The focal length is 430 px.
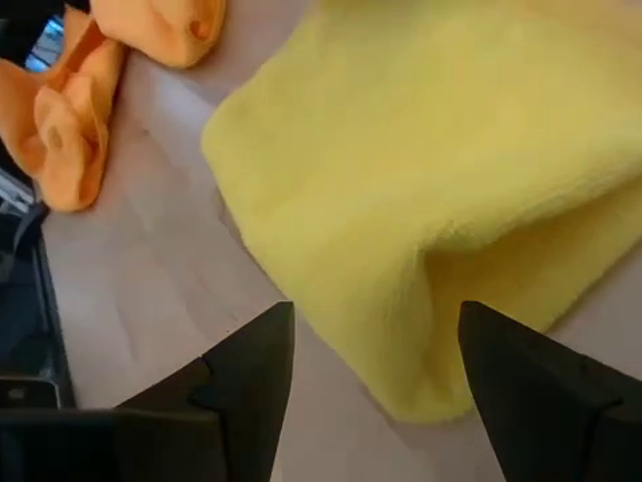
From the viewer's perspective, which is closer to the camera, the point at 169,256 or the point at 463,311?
the point at 463,311

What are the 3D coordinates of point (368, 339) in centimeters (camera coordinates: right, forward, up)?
(1.6, 13.9, -3.2)

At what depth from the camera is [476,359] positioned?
9.3 centimetres

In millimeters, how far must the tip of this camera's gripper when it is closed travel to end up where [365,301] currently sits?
31

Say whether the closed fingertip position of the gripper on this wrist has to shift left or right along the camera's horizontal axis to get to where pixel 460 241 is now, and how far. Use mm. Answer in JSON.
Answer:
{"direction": "right", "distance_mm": 26}

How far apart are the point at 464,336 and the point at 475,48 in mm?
119

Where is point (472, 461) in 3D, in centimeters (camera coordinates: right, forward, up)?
(4.3, 12.0, -6.3)

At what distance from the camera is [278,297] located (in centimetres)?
19.2

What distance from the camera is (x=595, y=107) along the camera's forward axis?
126 millimetres

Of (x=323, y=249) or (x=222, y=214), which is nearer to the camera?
(x=323, y=249)

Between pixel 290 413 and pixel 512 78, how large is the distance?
148mm

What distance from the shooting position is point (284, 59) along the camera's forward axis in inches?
9.47

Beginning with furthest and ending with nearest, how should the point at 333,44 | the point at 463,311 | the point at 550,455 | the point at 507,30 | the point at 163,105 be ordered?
the point at 163,105 → the point at 333,44 → the point at 507,30 → the point at 463,311 → the point at 550,455

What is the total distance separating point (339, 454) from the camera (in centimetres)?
14.7

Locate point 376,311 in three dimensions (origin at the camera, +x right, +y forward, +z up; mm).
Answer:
(18, 136, -22)

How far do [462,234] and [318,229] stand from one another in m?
0.06

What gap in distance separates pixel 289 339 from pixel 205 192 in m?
0.19

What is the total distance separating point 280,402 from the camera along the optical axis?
0.09 meters

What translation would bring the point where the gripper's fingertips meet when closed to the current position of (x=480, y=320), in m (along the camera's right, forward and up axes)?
(0.018, -0.016, 0.002)

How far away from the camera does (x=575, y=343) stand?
0.11 m

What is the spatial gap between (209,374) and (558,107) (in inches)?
5.16

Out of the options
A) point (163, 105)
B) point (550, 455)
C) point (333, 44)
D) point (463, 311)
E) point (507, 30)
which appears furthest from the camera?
point (163, 105)

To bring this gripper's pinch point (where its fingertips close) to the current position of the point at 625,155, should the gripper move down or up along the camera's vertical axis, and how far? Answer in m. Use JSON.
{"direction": "up", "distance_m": 0.042}

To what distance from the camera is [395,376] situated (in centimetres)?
13.5

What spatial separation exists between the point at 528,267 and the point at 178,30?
293 millimetres

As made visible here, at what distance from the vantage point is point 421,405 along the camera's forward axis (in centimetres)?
13.2

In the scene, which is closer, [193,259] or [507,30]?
[507,30]
